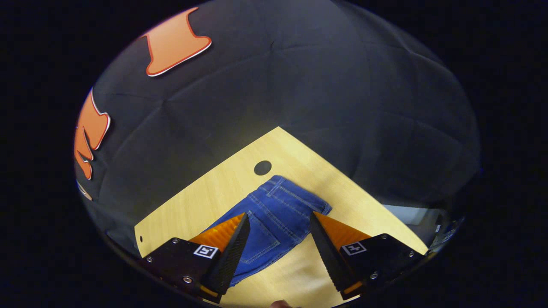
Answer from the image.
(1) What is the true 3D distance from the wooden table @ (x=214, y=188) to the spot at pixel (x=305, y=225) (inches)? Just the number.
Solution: 12.4
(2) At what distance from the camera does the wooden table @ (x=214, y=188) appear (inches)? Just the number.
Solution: 16.0
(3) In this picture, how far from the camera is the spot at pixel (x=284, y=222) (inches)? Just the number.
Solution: 10.1
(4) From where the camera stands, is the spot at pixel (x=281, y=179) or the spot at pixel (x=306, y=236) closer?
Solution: spot at pixel (x=306, y=236)
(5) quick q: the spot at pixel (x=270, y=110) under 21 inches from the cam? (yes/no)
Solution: yes
